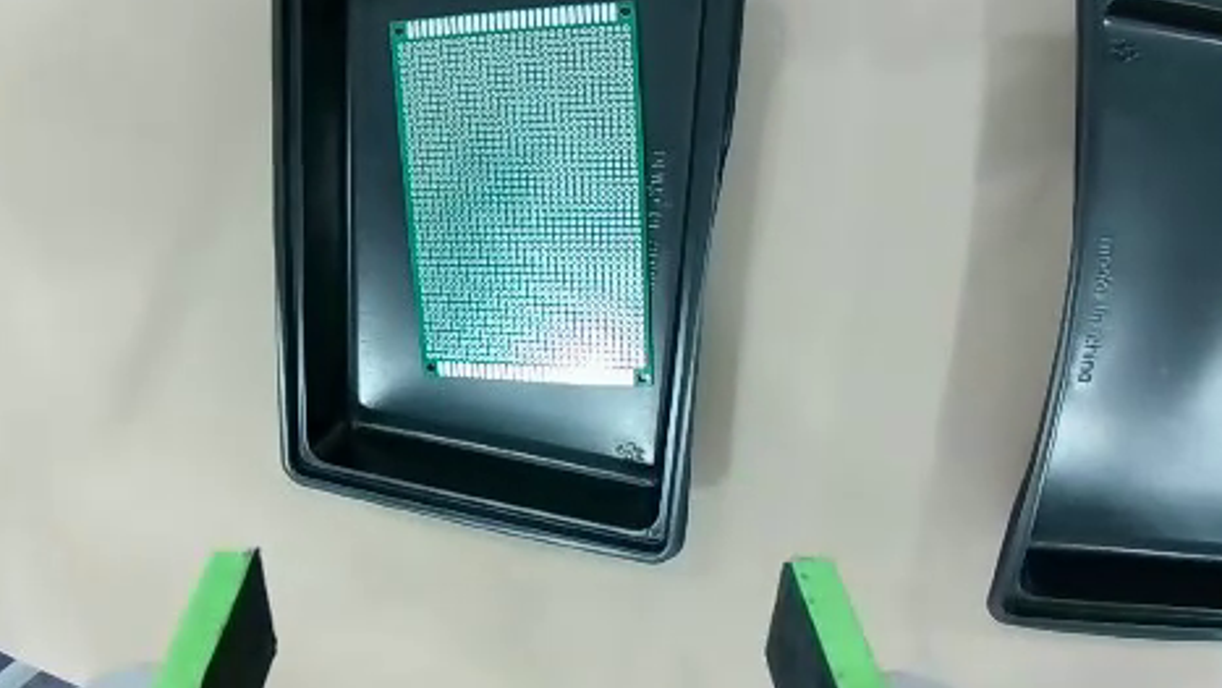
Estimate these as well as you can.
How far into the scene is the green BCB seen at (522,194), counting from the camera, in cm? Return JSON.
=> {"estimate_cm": 29}
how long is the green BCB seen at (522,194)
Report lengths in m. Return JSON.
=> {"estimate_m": 0.12}
